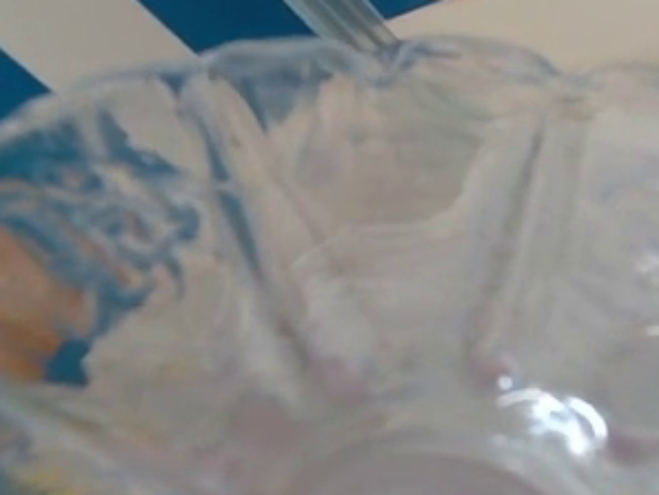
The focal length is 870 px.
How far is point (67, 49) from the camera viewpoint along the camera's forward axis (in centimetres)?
72.9

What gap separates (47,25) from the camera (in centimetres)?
72.1

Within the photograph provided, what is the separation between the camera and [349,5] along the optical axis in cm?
82.6

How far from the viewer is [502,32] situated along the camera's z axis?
0.738m

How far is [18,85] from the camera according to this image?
27.98 inches

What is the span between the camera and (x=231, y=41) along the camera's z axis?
0.796 m

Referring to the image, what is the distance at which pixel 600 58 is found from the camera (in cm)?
68.8

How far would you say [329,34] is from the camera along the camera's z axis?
837 mm
